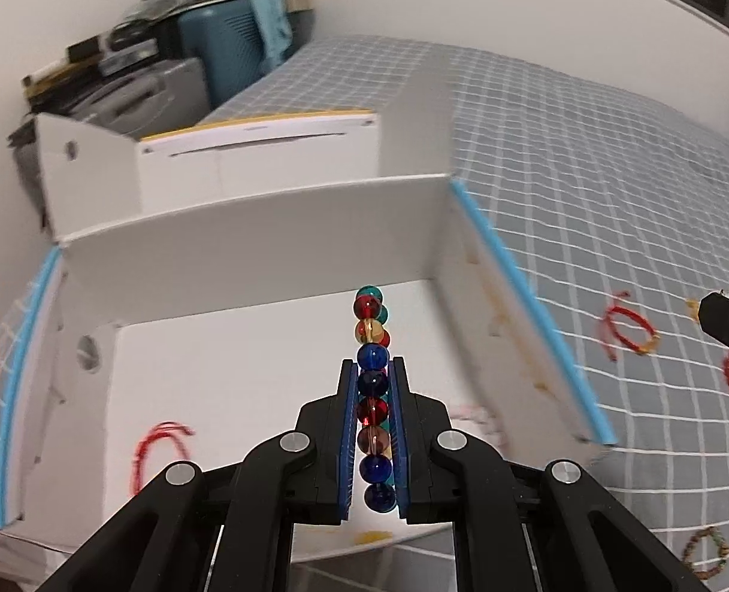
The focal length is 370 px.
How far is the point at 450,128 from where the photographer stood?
26.7 cm

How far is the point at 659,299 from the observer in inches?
13.66

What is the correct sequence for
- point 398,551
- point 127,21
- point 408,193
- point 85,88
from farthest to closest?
1. point 127,21
2. point 85,88
3. point 408,193
4. point 398,551

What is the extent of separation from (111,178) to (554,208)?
57.7cm

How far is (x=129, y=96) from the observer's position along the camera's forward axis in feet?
1.780

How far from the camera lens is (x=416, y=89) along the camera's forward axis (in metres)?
0.328

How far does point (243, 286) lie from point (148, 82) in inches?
24.03

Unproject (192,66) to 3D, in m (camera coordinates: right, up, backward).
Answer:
(-0.395, 0.518, -0.652)

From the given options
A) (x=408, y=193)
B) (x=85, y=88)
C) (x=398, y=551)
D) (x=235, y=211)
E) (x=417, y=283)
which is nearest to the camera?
(x=398, y=551)

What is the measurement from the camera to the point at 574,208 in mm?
471

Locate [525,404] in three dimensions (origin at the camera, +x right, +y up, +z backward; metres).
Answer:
(0.104, -0.071, -0.216)

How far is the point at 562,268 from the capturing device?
38.0cm

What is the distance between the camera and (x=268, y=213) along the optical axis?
0.263 m

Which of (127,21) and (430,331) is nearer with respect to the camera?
(430,331)

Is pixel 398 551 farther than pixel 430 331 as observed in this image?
No

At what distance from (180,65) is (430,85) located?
0.662 m

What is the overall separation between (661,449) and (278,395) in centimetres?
34.2

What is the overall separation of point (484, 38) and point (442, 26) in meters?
0.135

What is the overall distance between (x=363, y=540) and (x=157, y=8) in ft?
3.411

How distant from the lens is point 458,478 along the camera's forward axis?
2.62 inches

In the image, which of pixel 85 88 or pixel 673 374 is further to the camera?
pixel 85 88

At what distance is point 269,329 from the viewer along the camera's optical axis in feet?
1.048

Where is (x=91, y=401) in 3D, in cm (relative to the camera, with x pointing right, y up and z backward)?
(-22.9, -9.0, -23.8)
